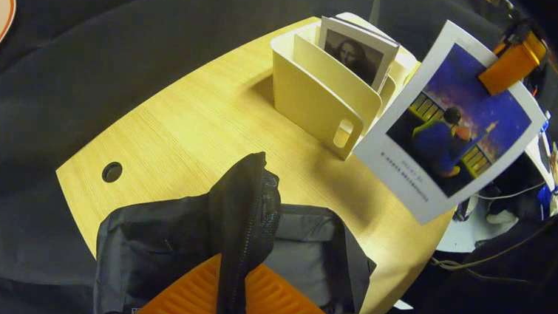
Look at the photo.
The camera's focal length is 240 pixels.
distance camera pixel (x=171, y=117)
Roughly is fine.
523 millimetres
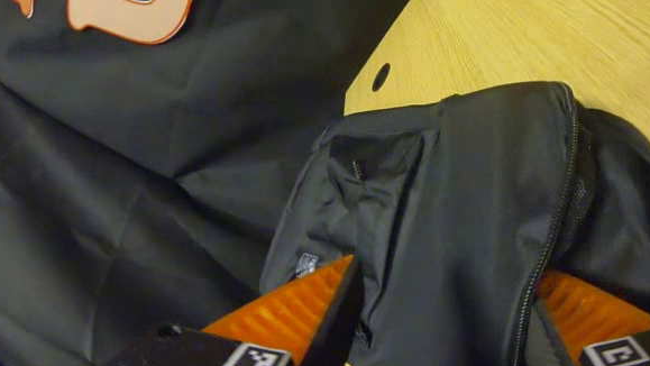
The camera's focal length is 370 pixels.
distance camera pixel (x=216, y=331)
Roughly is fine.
100 millimetres
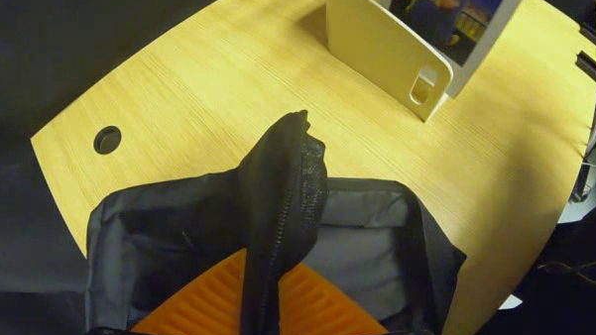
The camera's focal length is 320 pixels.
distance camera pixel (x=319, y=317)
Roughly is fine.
94 millimetres
